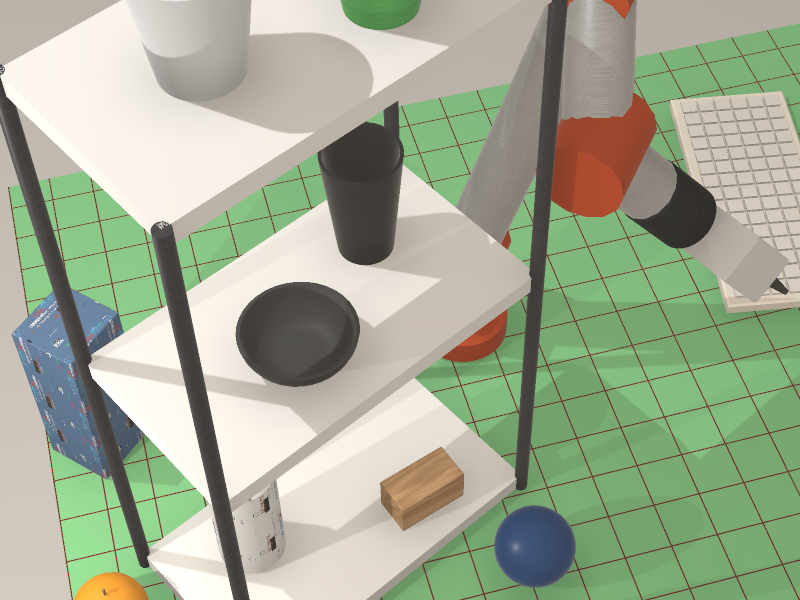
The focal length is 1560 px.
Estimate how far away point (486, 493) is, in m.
1.465
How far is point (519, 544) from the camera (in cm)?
137.5
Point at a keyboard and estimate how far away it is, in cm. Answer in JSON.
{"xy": [748, 176], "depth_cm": 170.4}
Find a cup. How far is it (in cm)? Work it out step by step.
Pixel: (363, 202)
Opposite edges: (328, 202), (400, 186)
Size in the image = √((400 − 328)² + (202 − 186)²) = 74 px
True size ≈ 5.7 cm
Distance = focal length × true size / size in the image = 1560 × 5.7 / 74 = 120.2 cm
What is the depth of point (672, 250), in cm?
166.4
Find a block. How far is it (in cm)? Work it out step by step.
Pixel: (422, 488)
Opposite edges: (386, 509), (458, 467)
Size in the image = √((458 − 386)² + (509 − 467)²) = 83 px
True size ≈ 7.6 cm
Distance = focal length × true size / size in the image = 1560 × 7.6 / 83 = 142.8 cm
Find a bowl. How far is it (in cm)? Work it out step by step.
Pixel: (298, 333)
Opposite edges: (236, 334), (359, 334)
Size in the image = 359 − 236 = 123 px
True size ≈ 9.2 cm
Distance = focal length × true size / size in the image = 1560 × 9.2 / 123 = 116.7 cm
